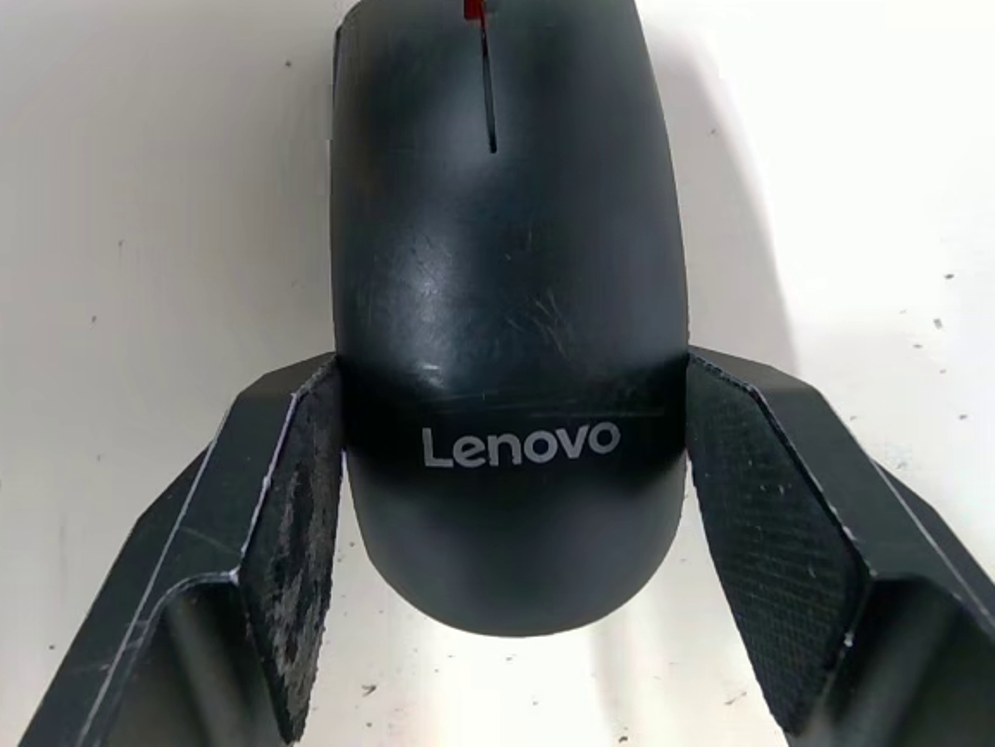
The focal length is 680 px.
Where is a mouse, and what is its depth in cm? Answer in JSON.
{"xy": [509, 294], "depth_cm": 8.9}
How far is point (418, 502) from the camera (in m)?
0.090
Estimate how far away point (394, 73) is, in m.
0.104
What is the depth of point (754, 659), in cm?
7.4
